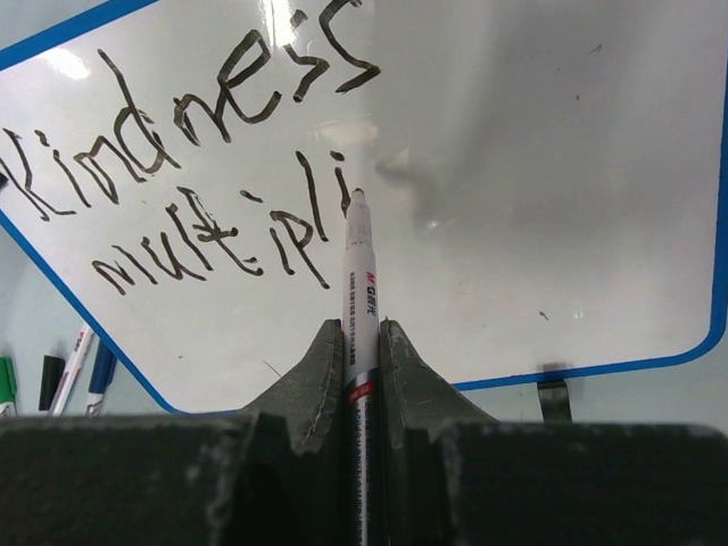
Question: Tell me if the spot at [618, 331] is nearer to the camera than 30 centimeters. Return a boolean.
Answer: true

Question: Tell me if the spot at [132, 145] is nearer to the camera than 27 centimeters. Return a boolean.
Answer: true

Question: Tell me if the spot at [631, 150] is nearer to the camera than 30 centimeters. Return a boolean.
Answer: true

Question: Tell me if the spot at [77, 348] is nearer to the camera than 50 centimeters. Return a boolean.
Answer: true

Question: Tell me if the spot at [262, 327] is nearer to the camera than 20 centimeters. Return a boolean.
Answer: false

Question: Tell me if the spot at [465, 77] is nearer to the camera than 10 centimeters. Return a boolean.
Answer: false

